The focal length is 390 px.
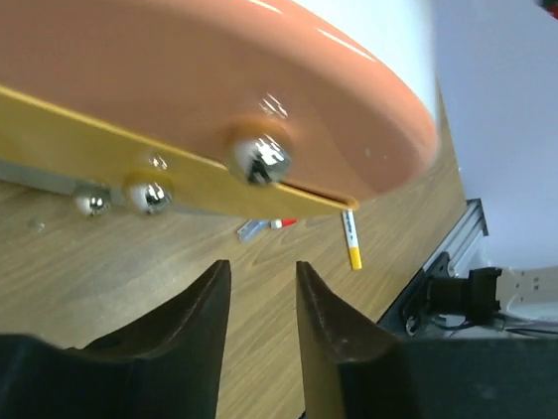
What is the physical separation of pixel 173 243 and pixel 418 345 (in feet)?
1.044

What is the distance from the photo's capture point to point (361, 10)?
95 millimetres

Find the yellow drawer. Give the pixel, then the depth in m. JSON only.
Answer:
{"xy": [38, 110], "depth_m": 0.116}

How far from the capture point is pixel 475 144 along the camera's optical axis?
79.9 centimetres

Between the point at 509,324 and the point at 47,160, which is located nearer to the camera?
the point at 47,160

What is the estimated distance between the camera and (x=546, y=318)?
1.611ft

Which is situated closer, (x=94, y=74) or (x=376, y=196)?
(x=94, y=74)

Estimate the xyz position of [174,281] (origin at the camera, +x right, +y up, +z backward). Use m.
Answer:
(-0.090, -0.062, -0.332)

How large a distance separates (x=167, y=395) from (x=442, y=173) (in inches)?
30.06

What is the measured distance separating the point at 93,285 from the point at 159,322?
9.05 inches

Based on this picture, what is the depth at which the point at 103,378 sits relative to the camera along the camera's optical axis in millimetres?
45

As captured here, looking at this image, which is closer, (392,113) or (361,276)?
(392,113)

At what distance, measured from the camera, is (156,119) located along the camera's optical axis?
121mm

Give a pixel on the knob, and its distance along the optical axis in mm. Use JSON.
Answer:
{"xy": [258, 160], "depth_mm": 122}

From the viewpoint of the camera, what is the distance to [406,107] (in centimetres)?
11.4

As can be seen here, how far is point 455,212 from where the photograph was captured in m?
0.775

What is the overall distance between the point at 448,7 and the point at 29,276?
2.603 ft

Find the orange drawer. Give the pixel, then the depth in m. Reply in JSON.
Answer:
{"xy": [157, 66], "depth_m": 0.092}

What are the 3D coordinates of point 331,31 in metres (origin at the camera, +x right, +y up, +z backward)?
(0.012, 0.040, -0.087)

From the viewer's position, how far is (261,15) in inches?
3.10
